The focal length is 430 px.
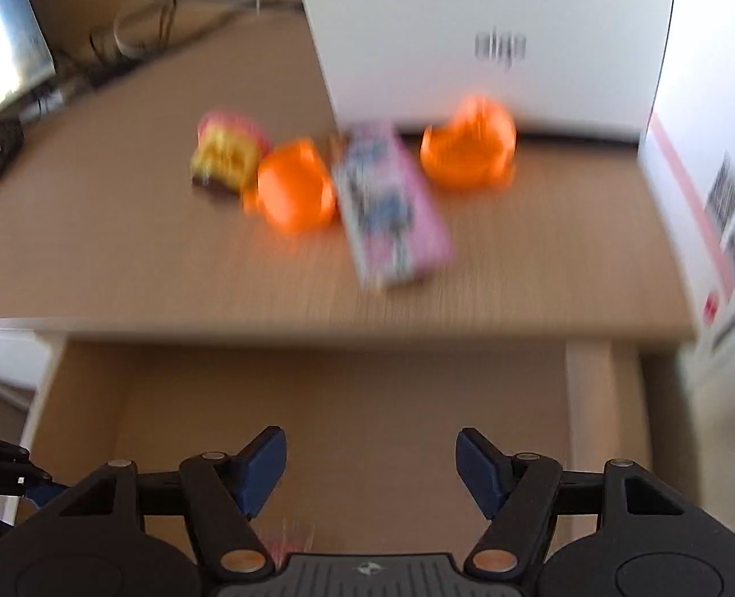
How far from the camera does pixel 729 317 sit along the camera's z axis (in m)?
0.156

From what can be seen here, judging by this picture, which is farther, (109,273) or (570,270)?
(109,273)

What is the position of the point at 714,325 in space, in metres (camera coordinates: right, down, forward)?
(0.183, 0.009, 0.170)

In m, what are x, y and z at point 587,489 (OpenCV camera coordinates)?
(0.047, 0.040, 0.075)

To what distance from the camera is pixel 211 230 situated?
0.308 metres

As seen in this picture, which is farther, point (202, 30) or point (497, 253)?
point (202, 30)

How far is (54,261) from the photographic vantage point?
0.345 m

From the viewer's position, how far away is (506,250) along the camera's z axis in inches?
9.27

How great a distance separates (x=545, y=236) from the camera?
0.236 m

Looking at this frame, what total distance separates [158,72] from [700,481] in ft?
2.636

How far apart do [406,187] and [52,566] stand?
0.234m

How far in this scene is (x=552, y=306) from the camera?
21.1 centimetres

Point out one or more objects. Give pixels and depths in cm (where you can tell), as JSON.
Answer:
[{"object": "pink card pack", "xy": [394, 206]}, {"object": "white computer case", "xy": [479, 17]}, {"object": "desk", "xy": [136, 269], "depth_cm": 30.4}]

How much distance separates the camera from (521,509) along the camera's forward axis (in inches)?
2.65

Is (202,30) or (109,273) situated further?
(202,30)

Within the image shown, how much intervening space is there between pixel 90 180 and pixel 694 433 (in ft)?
1.991

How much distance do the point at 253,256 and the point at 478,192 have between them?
15.5 centimetres

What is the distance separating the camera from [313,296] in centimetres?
25.4
